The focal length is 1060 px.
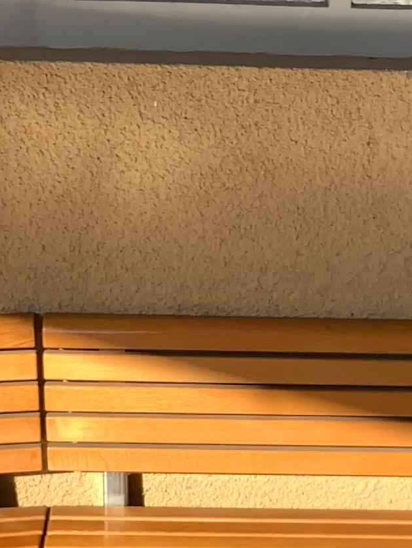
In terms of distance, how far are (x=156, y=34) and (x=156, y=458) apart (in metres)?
0.79

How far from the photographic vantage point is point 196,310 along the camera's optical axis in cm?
202

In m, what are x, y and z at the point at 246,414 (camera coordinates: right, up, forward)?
(0.08, -0.27, 2.00)

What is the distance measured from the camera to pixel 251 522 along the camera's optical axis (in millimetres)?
1986

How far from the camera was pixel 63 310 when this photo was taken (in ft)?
6.62

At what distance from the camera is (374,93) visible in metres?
1.89

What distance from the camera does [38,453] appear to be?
201cm

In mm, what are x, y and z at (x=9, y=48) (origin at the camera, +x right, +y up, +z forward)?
(-351, 399, 1970)

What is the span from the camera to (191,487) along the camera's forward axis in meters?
2.05

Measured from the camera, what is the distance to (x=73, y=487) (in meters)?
2.05

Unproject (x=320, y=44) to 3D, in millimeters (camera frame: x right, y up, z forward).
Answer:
(209, 415, 1981)

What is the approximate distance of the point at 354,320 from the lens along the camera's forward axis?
6.59ft

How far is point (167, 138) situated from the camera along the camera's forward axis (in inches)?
75.6
